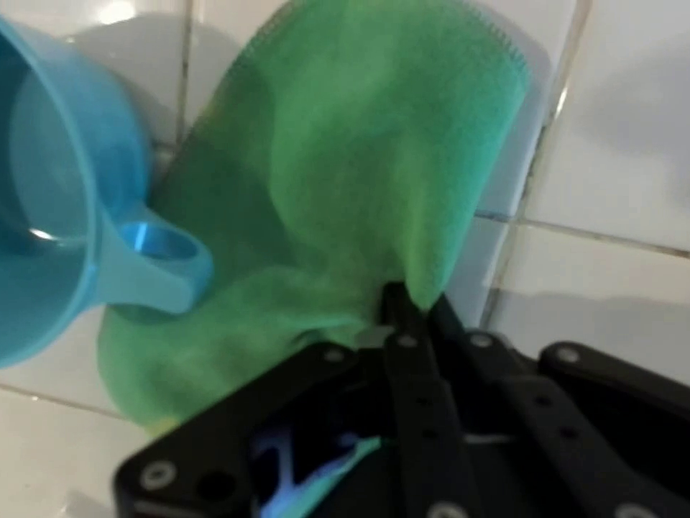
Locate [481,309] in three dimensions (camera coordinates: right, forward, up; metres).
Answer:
(0.046, 0.182, -0.017)

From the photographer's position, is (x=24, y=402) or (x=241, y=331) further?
(x=24, y=402)

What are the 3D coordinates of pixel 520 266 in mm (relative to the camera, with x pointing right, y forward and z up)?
(57, 175, -2)

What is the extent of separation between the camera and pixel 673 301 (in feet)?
0.569

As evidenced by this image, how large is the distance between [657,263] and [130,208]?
0.520 ft

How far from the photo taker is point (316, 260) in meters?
0.172

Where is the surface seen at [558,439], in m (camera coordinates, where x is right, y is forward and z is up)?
(0.035, 0.088, -0.030)

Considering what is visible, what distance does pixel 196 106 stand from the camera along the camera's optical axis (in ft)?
0.555

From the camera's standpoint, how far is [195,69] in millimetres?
166

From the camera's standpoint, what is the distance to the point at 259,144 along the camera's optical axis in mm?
167

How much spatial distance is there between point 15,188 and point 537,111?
175 millimetres

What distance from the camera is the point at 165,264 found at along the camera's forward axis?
12.4 cm

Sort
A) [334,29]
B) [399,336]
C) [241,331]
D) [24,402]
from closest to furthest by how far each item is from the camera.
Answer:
1. [399,336]
2. [334,29]
3. [241,331]
4. [24,402]

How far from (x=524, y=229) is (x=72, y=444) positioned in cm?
20.3

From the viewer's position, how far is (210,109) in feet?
0.535

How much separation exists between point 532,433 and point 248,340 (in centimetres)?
11.0

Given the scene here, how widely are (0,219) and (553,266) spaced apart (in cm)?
19.0

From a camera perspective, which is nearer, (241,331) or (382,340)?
(382,340)

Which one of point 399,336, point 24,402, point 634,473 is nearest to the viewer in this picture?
point 634,473

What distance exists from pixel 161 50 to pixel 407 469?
14.7cm

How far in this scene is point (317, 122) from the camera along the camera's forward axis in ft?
0.534

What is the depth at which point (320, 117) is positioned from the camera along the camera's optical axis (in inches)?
6.39

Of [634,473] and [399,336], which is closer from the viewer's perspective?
[634,473]
